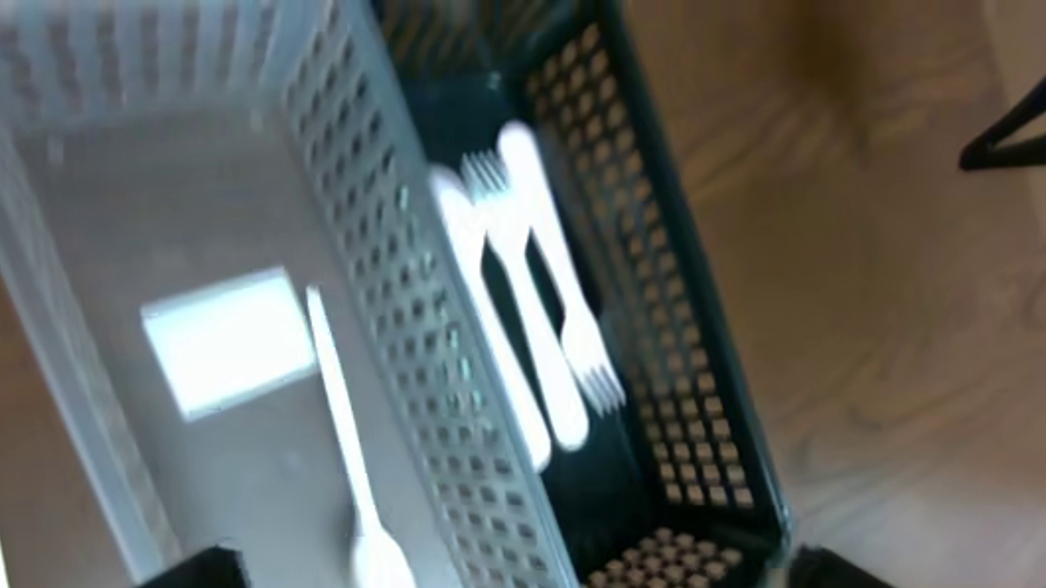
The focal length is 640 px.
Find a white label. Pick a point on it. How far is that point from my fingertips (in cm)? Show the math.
Where the fingertips would meet: at (503, 582), depth ≈ 9.5 cm
White label: at (227, 338), depth ≈ 26.9 cm
Ahead = object depth - fingertip depth = 26.9 - 9.5 = 17.4 cm
Right of the fingertips ≈ -11.8 cm
Down from the fingertips ≈ -4.1 cm
Total distance = √(ahead² + right² + down²) = √(17.4² + (-11.8)² + (-4.1)²) = 21.4 cm
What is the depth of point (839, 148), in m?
0.504
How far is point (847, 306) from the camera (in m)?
0.487
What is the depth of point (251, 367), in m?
0.272
